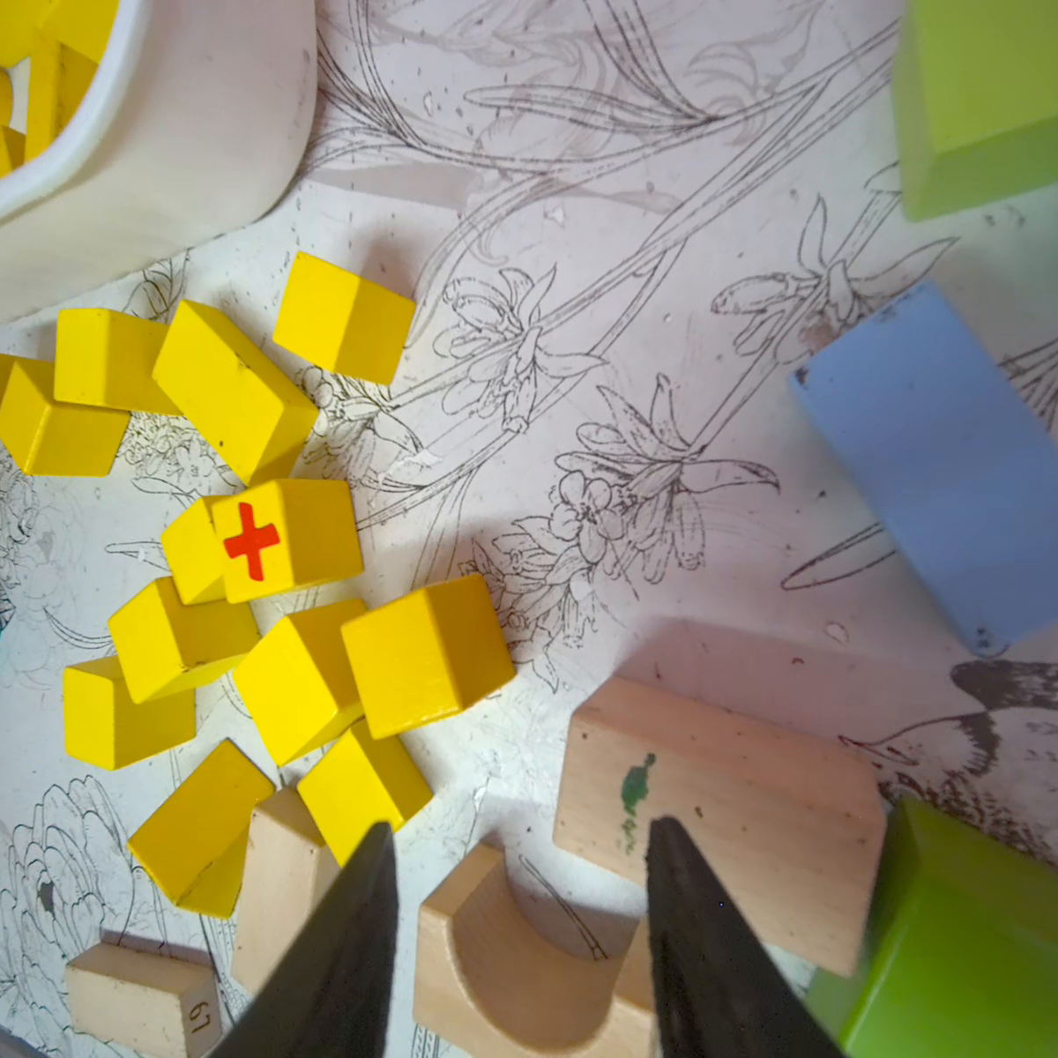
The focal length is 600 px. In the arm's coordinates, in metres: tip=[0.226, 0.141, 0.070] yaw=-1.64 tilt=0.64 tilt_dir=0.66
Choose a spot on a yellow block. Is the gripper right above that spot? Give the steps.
Yellow block: at (238, 398)
Spot straight below the gripper: (598, 774)
Offset right in the image ≈ -0.124 m
Offset up in the image ≈ 0.086 m
Image right, in the arm's axes = (cos(yaw), sin(yaw)) = (cos(-1.64), sin(-1.64)) = (-0.069, -0.998)
Image up, in the arm's axes = (-sin(yaw), cos(yaw)) = (0.998, -0.069)
Move = offset right × image right + offset up × image up = -0.124 × (-0.069, -0.998) + 0.086 × (0.998, -0.069) = (0.094, 0.118) m
Goal = tip + move = (0.226, 0.141) + (0.094, 0.118) = (0.320, 0.259) m
Distance to move = √(0.094² + 0.118²) = 0.151 m
Lined up (within 0.02 m)? 0.151 ≥ 0.02, so no
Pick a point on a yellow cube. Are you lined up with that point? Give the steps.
Yellow cube: at (426, 648)
Spot straight below the gripper: (598, 774)
Offset right in the image ≈ -0.043 m
Offset up in the image ≈ 0.021 m
Image right, in the arm's axes = (cos(yaw), sin(yaw)) = (cos(-1.64), sin(-1.64)) = (-0.069, -0.998)
Image up, in the arm's axes = (-sin(yaw), cos(yaw)) = (0.998, -0.069)
Move = offset right × image right + offset up × image up = -0.043 × (-0.069, -0.998) + 0.021 × (0.998, -0.069) = (0.024, 0.041) m
Goal = tip + move = (0.226, 0.141) + (0.024, 0.041) = (0.250, 0.182) m
Distance to move = √(0.024² + 0.041²) = 0.048 m
Lined up (within 0.02 m)? 0.048 ≥ 0.02, so no
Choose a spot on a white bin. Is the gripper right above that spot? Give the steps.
White bin: at (174, 160)
Spot straight below the gripper: (598, 774)
Offset right in the image ≈ -0.115 m
Offset up in the image ≈ 0.140 m
Image right, in the arm's axes = (cos(yaw), sin(yaw)) = (cos(-1.64), sin(-1.64)) = (-0.069, -0.998)
Image up, in the arm's axes = (-sin(yaw), cos(yaw)) = (0.998, -0.069)
Move = offset right × image right + offset up × image up = -0.115 × (-0.069, -0.998) + 0.140 × (0.998, -0.069) = (0.148, 0.105) m
Goal = tip + move = (0.226, 0.141) + (0.148, 0.105) = (0.374, 0.246) m
Distance to move = √(0.148² + 0.105²) = 0.181 m
Lined up (within 0.02 m)? 0.181 ≥ 0.02, so no
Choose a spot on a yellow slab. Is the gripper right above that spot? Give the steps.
Yellow slab: at (120, 733)
Spot straight below the gripper: (598, 774)
Offset right in the image ≈ -0.171 m
Offset up in the image ≈ -0.019 m (as if seen from straight overhead; perspective puts the point's pixel above the landing spot)
Image right, in the arm's axes = (cos(yaw), sin(yaw)) = (cos(-1.64), sin(-1.64)) = (-0.069, -0.998)
Image up, in the arm's axes = (-sin(yaw), cos(yaw)) = (0.998, -0.069)
Move = offset right × image right + offset up × image up = -0.171 × (-0.069, -0.998) + (-0.019) × (0.998, -0.069) = (-0.007, 0.172) m
Goal = tip + move = (0.226, 0.141) + (-0.007, 0.172) = (0.219, 0.313) m
Distance to move = √((-0.007)² + 0.172²) = 0.172 m
Lined up (within 0.02 m)? 0.172 ≥ 0.02, so no
